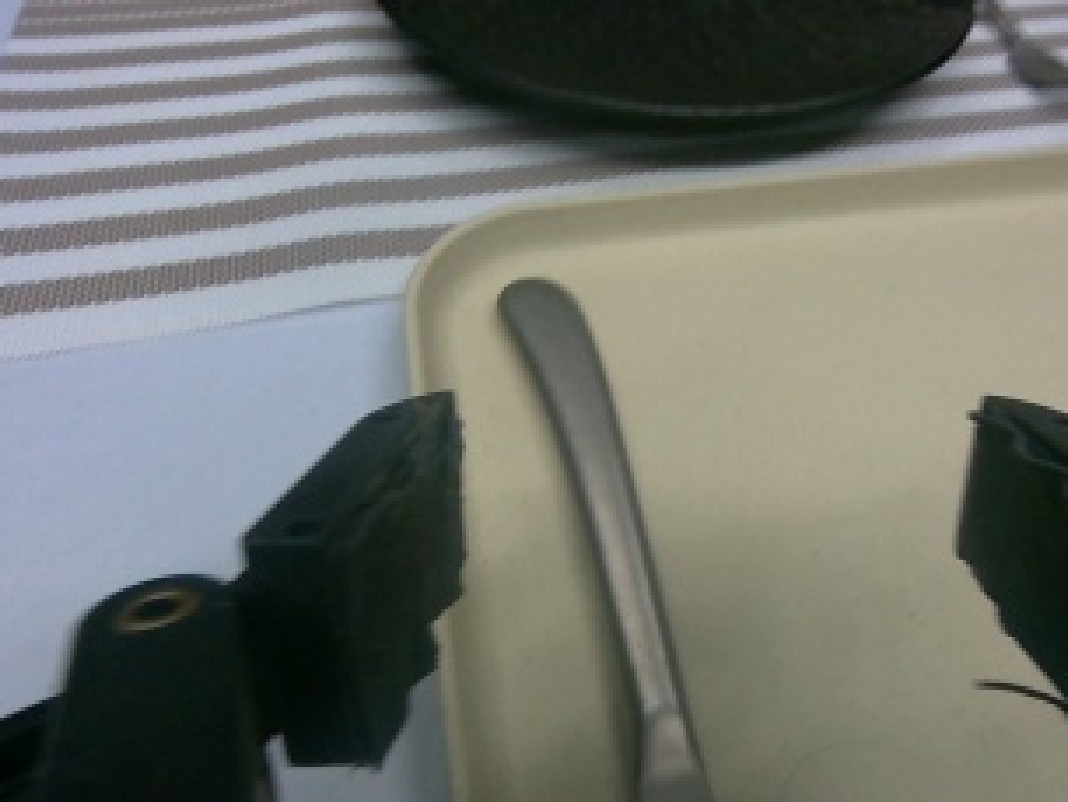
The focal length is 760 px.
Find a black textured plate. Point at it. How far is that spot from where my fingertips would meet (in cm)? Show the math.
Where the fingertips would meet: pixel (714, 465), depth ≈ 11.2 cm
Black textured plate: pixel (663, 61), depth ≈ 24.5 cm
Forward = object depth − fingertip depth = 24.5 − 11.2 = 13.3 cm
Right of the fingertips ≈ -0.4 cm
Down from the fingertips ≈ -12.3 cm
Total distance = √(forward² + right² + down²) = √(13.3² + (-0.4)² + (-12.3)²) = 18.1 cm
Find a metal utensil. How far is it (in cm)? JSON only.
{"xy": [537, 306], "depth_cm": 17.6}
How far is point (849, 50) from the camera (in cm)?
24.8
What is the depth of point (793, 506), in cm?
15.3
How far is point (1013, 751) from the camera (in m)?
0.127
